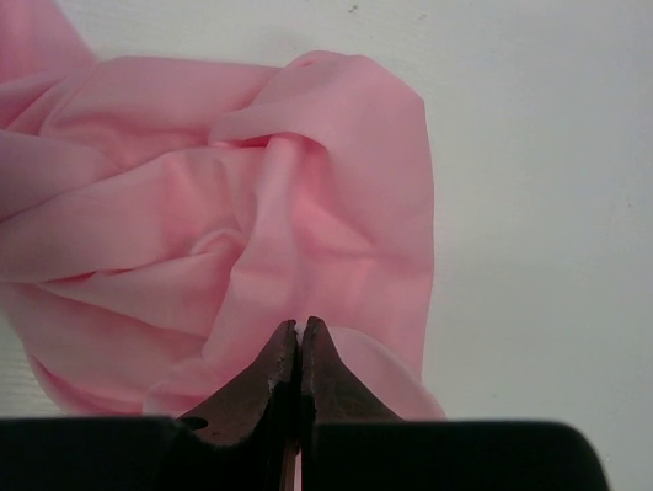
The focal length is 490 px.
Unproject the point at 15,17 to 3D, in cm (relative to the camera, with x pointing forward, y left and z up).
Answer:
(24.6, 15.7, 11.5)

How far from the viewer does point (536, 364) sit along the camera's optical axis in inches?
13.34

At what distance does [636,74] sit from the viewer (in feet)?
1.14

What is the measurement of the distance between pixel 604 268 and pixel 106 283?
32.8cm

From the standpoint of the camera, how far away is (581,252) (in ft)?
1.13

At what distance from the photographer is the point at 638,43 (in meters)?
0.35

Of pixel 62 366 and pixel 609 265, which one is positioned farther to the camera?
pixel 609 265

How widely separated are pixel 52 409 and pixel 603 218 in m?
0.38

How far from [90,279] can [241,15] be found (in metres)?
0.17

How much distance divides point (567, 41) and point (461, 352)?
221 millimetres

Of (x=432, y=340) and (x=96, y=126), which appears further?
(x=432, y=340)

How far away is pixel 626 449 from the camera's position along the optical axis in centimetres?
36.3

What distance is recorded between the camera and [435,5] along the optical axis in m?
0.31

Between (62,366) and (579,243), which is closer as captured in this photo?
(62,366)

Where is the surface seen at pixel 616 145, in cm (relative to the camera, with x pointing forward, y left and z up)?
(34.7, -20.5, 7.0)

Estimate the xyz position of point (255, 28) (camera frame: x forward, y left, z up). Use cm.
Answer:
(28.0, 4.1, 12.3)

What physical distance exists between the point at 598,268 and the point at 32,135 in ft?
1.20

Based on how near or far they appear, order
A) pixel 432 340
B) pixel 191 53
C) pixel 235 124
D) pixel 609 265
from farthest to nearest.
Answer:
1. pixel 609 265
2. pixel 432 340
3. pixel 191 53
4. pixel 235 124

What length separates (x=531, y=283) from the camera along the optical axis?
1.098 feet

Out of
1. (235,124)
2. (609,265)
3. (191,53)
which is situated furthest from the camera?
(609,265)

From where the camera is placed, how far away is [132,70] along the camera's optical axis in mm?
252

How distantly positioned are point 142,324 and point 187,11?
6.73 inches

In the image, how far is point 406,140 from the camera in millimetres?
255
